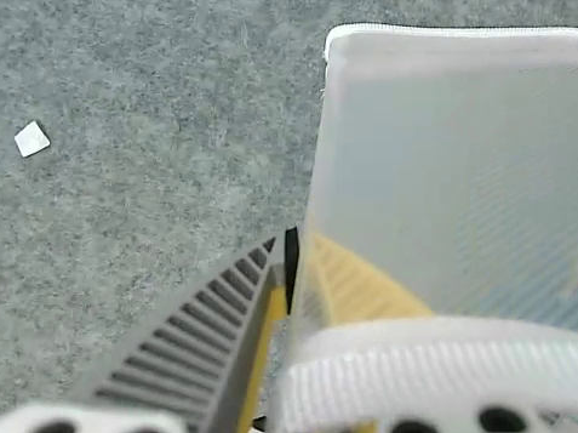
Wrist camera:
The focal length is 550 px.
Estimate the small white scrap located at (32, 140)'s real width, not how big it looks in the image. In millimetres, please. About 14 mm, judging by the image.
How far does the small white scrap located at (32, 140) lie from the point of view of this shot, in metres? The depth is 0.255 m.
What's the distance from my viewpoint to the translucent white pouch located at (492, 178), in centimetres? I'd estimate 19.4 cm.
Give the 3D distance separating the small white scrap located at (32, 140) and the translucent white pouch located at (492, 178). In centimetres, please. It's about 20.3 cm.
